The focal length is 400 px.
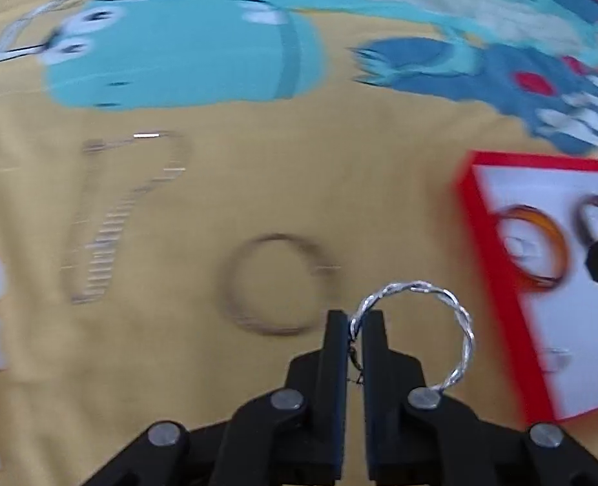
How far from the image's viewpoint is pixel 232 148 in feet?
0.987

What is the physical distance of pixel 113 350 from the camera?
0.217 meters

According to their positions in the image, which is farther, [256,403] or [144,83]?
[144,83]

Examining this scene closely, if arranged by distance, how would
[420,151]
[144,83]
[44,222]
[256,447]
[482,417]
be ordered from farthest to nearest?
[144,83]
[420,151]
[44,222]
[482,417]
[256,447]

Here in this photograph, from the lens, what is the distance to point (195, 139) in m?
0.304

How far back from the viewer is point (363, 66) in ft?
1.249

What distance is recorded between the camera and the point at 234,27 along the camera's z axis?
415 millimetres

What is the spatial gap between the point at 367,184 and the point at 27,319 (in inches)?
10.43

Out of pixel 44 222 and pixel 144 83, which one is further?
pixel 144 83

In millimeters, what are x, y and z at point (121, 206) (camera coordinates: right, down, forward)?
(-130, -24, 268)

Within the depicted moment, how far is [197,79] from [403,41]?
0.246 metres

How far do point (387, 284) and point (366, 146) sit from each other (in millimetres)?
123

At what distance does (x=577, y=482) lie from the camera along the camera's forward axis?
0.162 feet

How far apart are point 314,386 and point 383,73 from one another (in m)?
0.363

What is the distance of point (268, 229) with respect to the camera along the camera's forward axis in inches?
10.56

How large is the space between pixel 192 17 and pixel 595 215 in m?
0.503

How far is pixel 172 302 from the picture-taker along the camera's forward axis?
23.7 cm

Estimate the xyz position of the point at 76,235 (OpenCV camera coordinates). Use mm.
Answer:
(-161, -3, 254)

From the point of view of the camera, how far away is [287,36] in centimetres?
40.9

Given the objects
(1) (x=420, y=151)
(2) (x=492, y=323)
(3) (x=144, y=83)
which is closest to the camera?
(2) (x=492, y=323)

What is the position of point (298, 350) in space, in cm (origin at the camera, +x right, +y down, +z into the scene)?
(-0.1, 6.3, 22.7)

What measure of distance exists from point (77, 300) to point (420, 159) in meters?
0.279

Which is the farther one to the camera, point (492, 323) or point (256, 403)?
point (492, 323)
